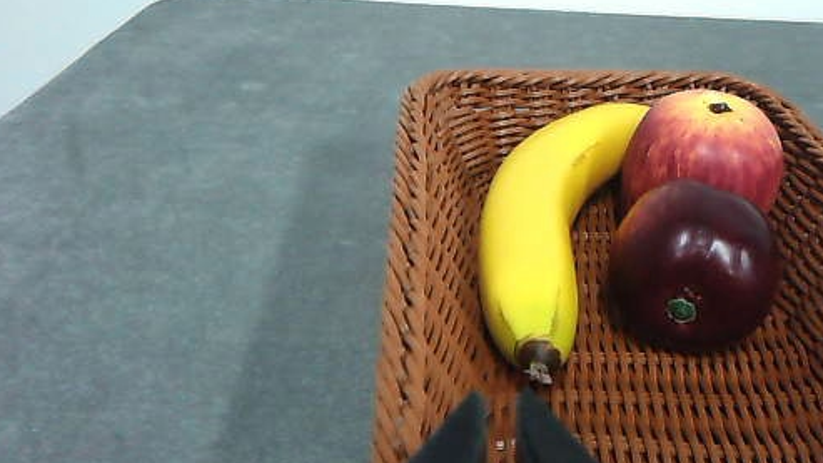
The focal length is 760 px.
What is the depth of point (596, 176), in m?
0.366
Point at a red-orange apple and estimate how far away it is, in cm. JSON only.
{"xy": [705, 142], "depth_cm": 31.8}
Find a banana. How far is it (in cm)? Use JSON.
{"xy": [531, 233], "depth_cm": 29.3}
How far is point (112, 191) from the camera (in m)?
0.399
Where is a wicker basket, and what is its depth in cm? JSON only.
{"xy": [439, 331], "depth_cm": 24.3}
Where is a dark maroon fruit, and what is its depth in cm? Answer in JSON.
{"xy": [695, 261], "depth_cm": 27.2}
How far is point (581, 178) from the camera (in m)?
0.349
